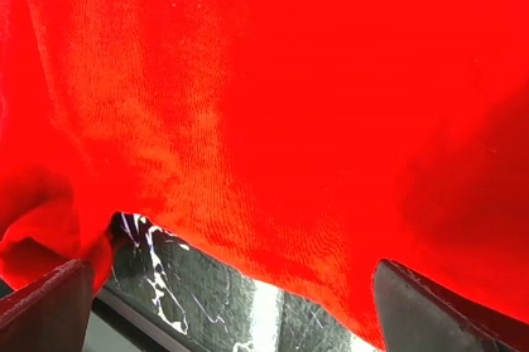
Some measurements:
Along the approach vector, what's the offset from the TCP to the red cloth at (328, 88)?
approximately 4 cm
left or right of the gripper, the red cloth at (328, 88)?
right
